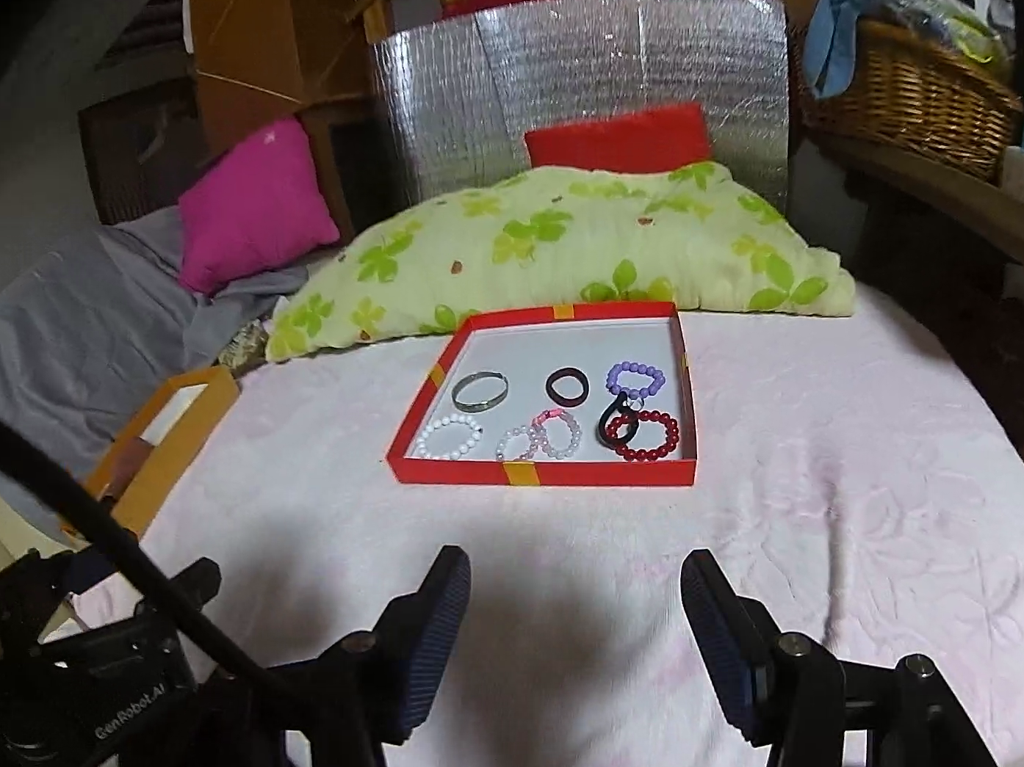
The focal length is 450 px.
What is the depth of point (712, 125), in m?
0.833
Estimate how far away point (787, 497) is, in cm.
33.9
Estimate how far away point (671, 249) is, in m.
0.526
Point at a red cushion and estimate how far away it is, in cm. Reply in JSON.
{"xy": [667, 136], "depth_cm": 83.5}
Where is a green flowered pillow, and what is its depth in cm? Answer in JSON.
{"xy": [687, 236], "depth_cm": 52.5}
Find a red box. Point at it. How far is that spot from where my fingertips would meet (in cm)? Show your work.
Where the fingertips would meet: at (575, 561), depth ≈ 12.9 cm
Red box: at (675, 471), depth ≈ 34.8 cm
Ahead = object depth - fingertip depth = 34.8 - 12.9 = 21.9 cm
Right of the fingertips ≈ 8.0 cm
Down from the fingertips ≈ -0.9 cm
Straight-line distance = √(ahead² + right² + down²) = √(21.9² + 8.0² + (-0.9)²) = 23.3 cm
